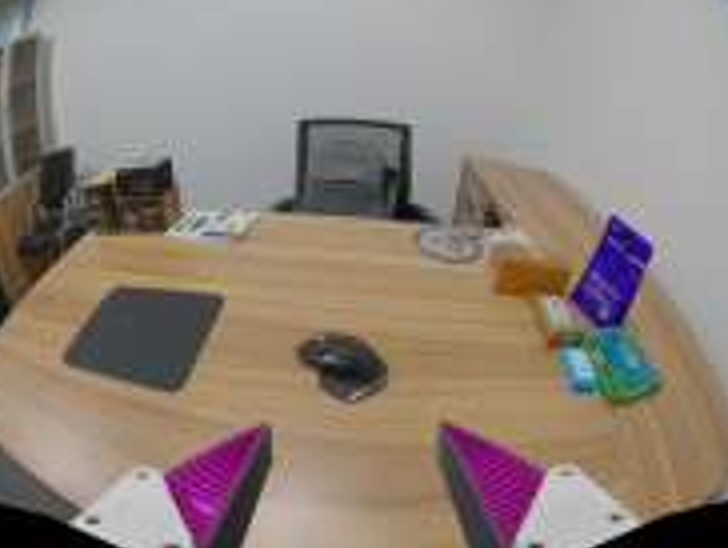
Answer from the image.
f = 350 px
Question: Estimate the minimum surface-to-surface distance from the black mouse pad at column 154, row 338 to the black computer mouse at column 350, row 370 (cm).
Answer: 14.9 centimetres

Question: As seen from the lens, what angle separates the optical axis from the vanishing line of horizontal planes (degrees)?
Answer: 34°

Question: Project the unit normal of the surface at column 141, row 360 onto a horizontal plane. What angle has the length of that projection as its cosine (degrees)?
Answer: 90°

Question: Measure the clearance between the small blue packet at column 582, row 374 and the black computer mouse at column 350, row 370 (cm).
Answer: 28.1 centimetres

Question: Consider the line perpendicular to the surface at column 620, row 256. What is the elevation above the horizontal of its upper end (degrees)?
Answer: 11°

